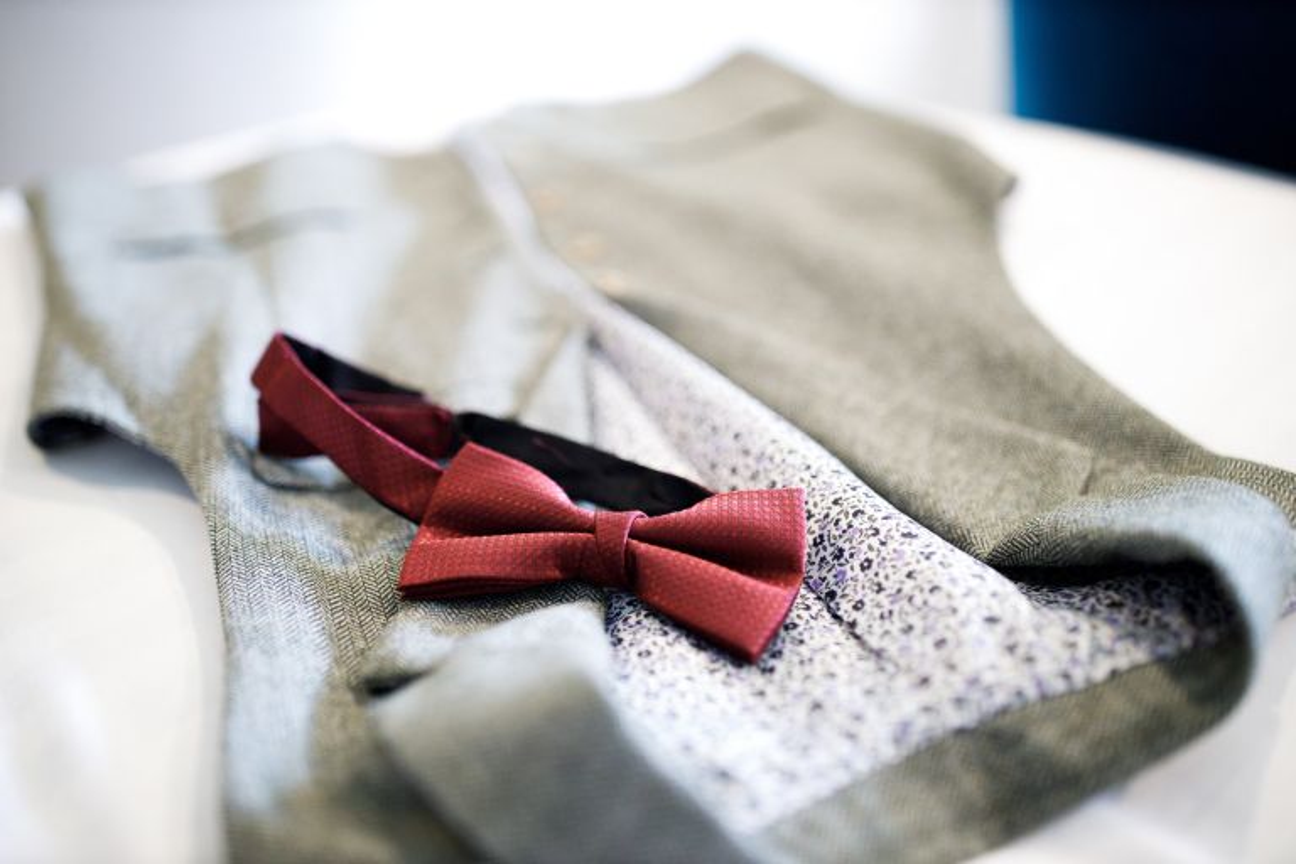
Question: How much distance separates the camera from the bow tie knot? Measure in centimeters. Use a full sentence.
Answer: Along the camera's viewing axis, the bow tie knot is 33.4 cm out.

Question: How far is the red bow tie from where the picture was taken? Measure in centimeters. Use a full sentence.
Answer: The distance from the camera to the red bow tie is 34.8 cm.

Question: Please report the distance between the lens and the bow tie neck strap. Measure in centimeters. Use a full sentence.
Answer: The bow tie neck strap lies at roughly 38.4 cm from the camera.

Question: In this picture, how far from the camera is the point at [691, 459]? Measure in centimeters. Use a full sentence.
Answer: The z-distance from the camera to the point at [691, 459] is 40.5 cm.

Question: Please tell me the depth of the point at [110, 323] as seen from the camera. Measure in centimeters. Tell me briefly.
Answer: The depth at the point at [110, 323] is 45.9 cm.

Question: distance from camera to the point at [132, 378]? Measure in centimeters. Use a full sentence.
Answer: Along the camera's viewing axis, the point at [132, 378] is 43.0 cm out.

